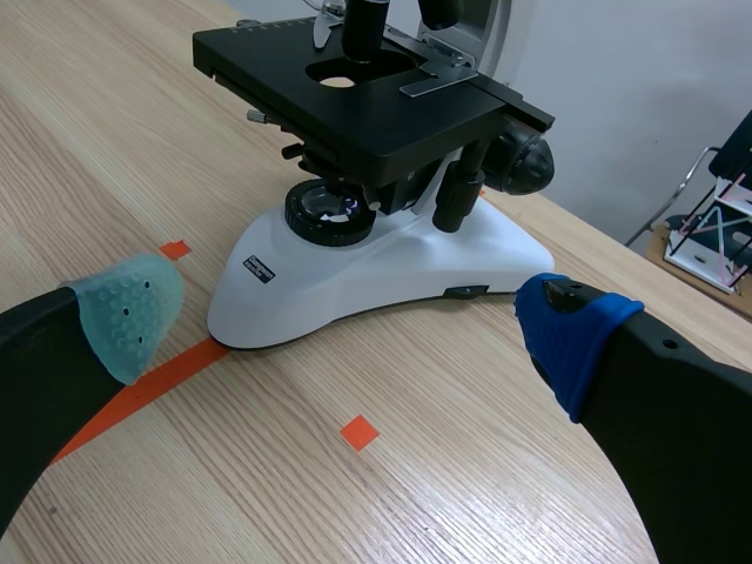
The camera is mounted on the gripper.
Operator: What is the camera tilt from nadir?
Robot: 45°
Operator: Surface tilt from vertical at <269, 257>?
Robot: 65°
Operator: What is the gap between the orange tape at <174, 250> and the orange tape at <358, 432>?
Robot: 197 mm
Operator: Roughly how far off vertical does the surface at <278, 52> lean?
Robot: 89°
